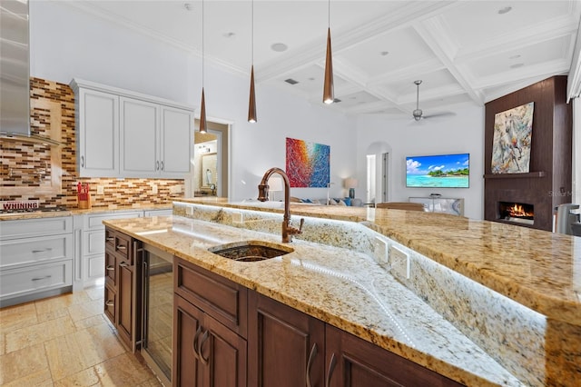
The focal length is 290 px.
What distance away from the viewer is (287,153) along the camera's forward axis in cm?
602

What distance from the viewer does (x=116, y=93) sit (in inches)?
134

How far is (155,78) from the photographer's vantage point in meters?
4.09

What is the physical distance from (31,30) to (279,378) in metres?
4.22

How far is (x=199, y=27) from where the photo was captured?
3.80 meters

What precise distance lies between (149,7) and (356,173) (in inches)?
237

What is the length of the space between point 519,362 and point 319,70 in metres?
5.13

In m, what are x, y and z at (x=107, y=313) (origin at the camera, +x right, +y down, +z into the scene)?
(-1.46, 0.96, 2.30)

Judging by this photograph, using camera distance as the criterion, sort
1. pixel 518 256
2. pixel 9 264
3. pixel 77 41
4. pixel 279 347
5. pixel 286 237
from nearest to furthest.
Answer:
pixel 518 256 → pixel 279 347 → pixel 286 237 → pixel 9 264 → pixel 77 41

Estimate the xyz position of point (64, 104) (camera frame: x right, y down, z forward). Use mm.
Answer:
(-2630, -1043, 3361)

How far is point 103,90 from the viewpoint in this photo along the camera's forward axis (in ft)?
10.9

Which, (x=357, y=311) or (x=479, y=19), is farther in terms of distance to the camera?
(x=479, y=19)

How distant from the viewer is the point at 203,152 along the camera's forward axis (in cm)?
650

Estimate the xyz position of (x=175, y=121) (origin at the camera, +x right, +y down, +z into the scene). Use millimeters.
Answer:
(-1586, -997, 3982)

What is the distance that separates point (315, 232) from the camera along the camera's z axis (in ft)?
5.24

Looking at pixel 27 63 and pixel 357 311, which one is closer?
pixel 357 311

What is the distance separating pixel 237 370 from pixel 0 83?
11.3ft

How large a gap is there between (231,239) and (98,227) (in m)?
2.23

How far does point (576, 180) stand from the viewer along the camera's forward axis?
4422 millimetres

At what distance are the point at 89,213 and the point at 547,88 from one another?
689cm

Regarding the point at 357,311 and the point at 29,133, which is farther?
the point at 29,133

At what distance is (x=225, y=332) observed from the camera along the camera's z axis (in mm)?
1125

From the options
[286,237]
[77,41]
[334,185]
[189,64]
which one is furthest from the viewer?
[334,185]
